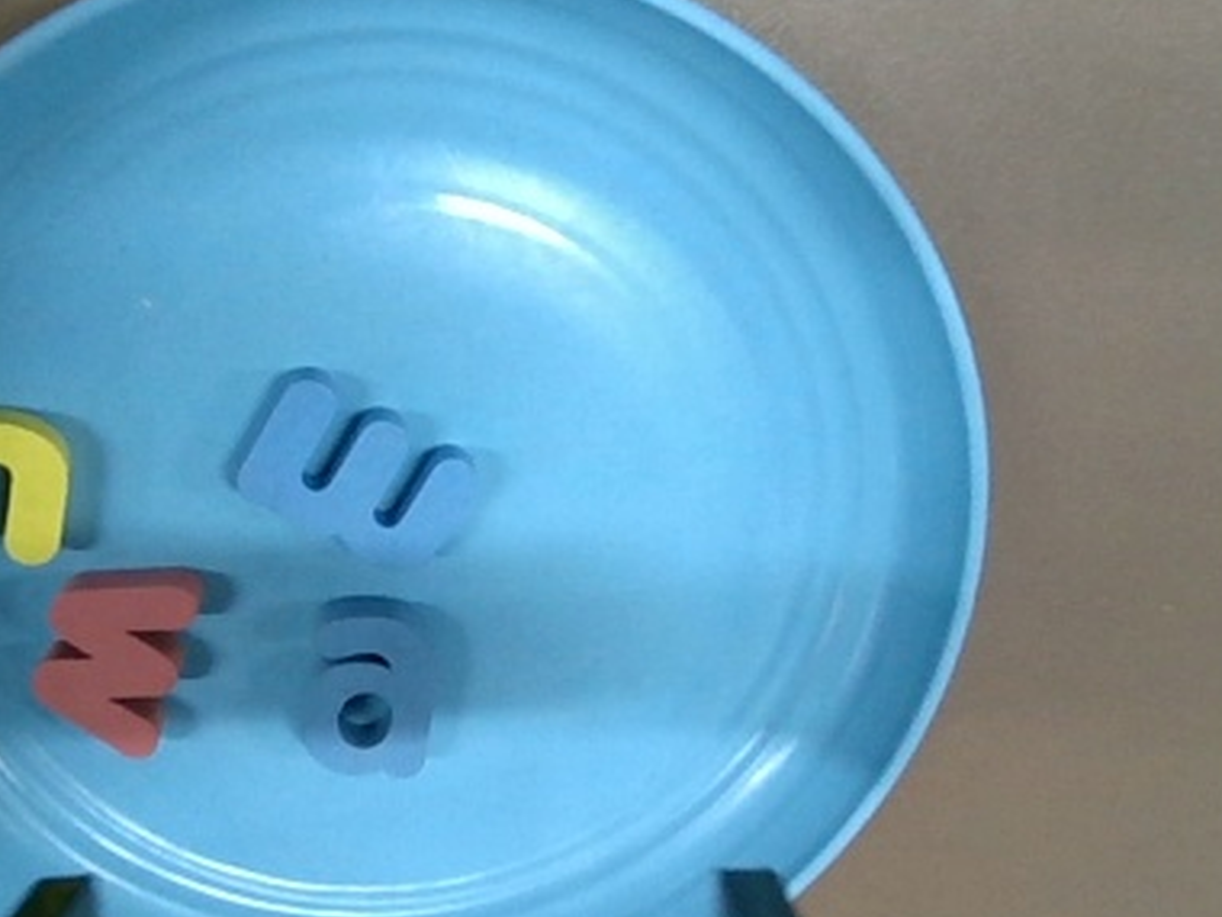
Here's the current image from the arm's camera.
Width-wise, the red zigzag letter @ (110, 670) comes in at 2.2 centimetres.
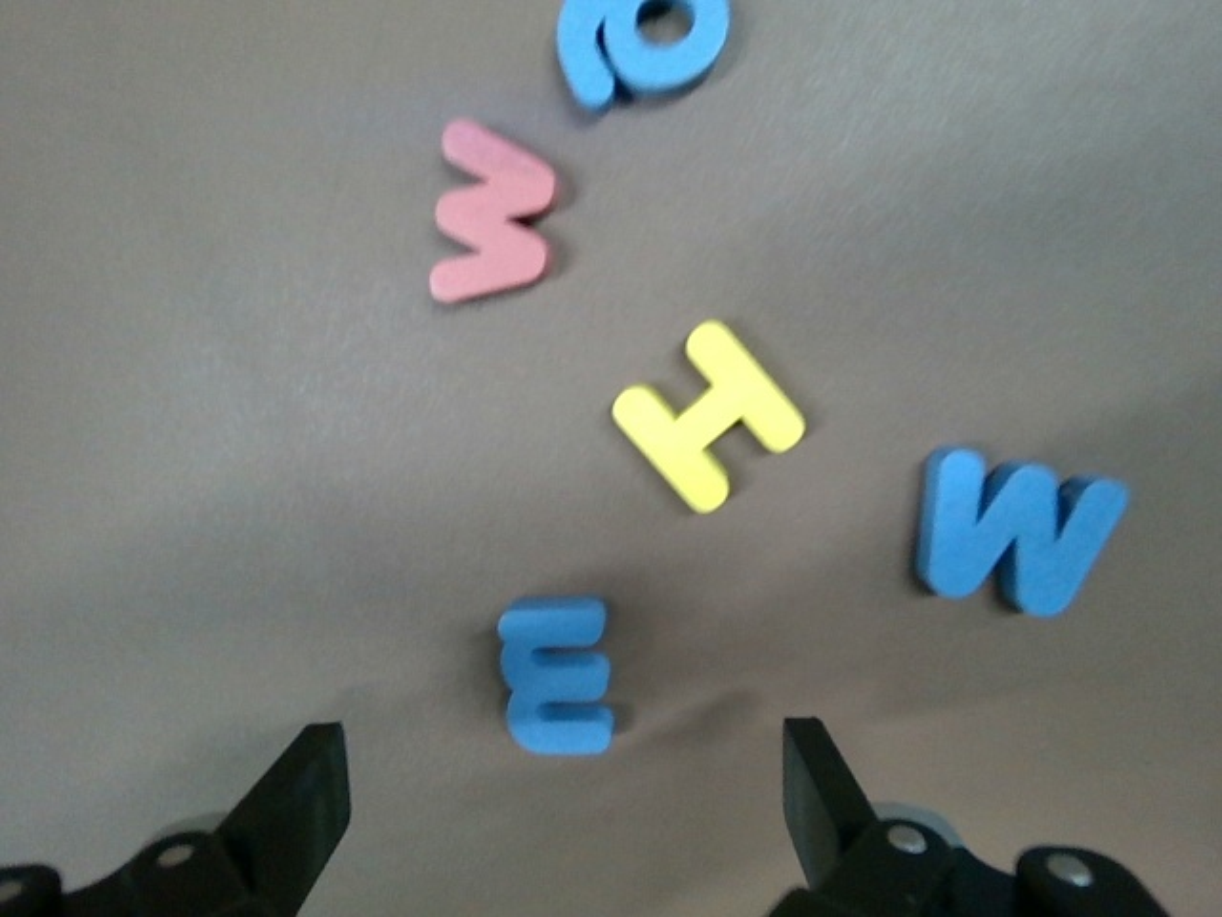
Width-wise, the blue letter @ (1012, 524) comes in at 3.7 centimetres.
